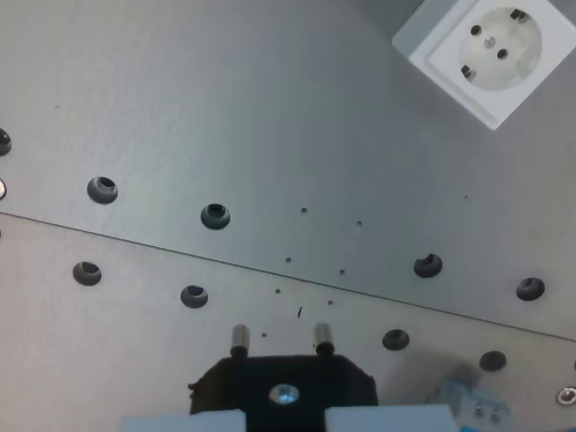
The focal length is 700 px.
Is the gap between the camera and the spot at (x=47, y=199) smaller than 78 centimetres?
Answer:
Yes.
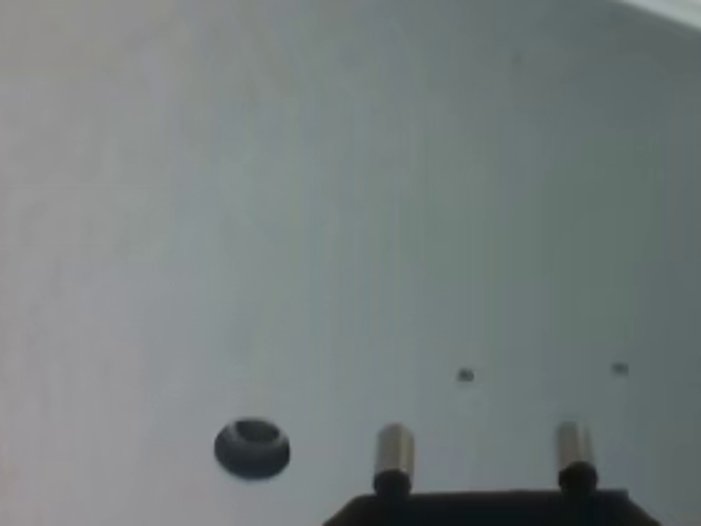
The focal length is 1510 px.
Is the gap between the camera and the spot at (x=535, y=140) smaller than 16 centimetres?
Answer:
No.
